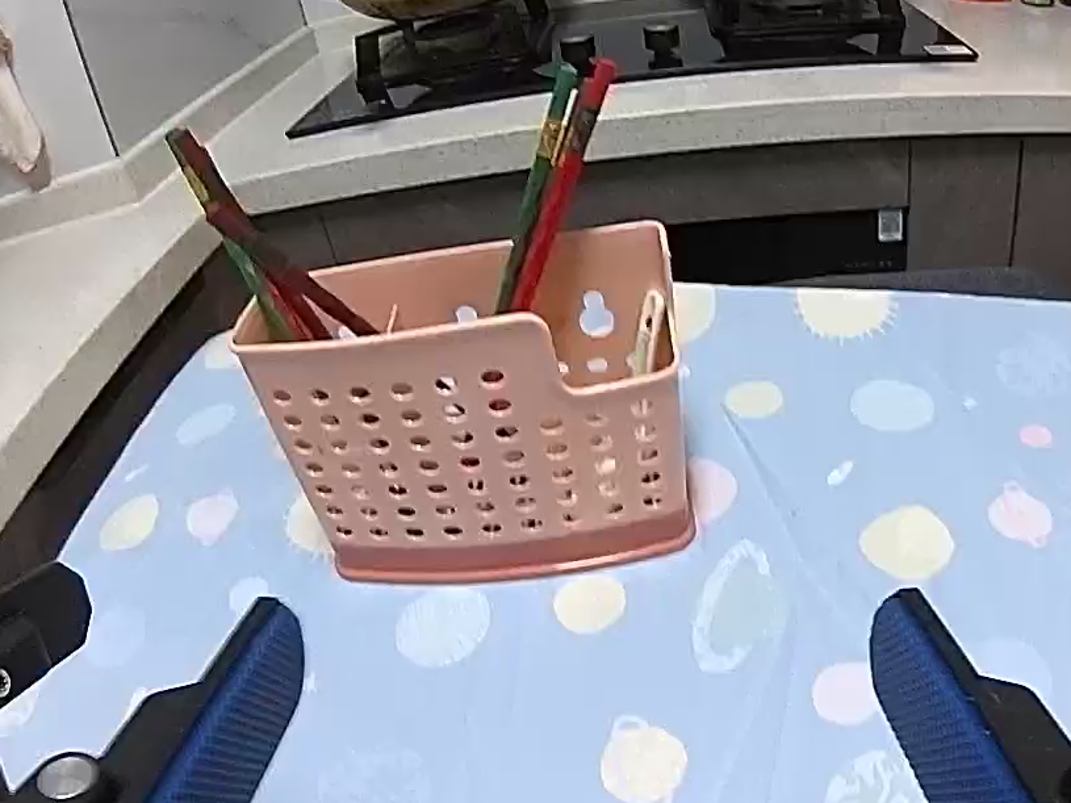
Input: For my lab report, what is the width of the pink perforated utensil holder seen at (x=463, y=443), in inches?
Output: Something like 7.0 in.
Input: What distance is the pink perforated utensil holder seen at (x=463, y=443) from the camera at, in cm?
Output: I'd say 34.0 cm.
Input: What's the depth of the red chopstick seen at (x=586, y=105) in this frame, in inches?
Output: 12.2 in from the camera.
